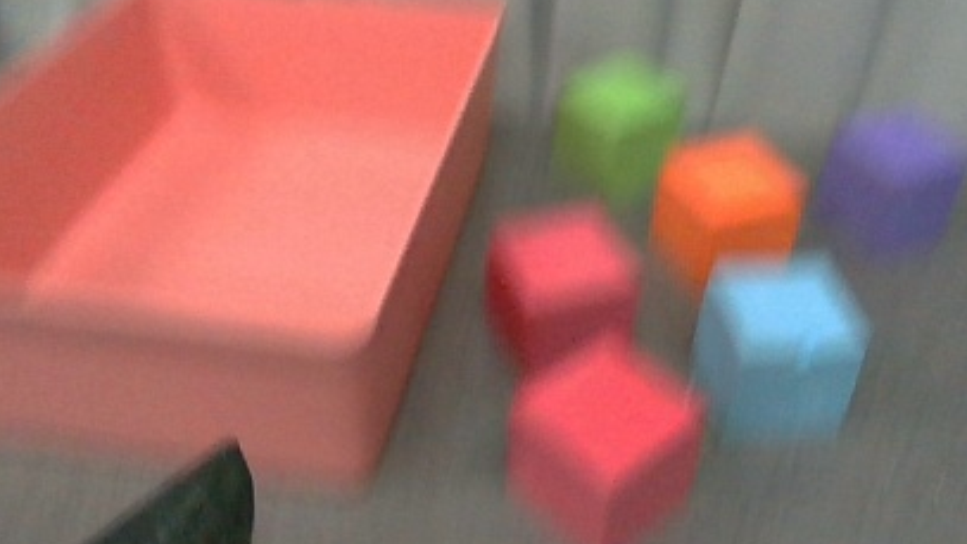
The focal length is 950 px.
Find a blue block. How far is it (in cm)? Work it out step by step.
Position in the image: (780, 338)
Edge pixels: (775, 261), (785, 437)
Size in the image = √((785 − 775)² + (437 − 261)²) = 176 px
True size ≈ 8.6 cm
Depth = focal length × true size / size in the image = 950 × 8.6 / 176 = 46.4 cm
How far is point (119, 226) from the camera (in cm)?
56.5
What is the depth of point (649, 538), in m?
0.411
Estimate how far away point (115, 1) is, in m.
0.585
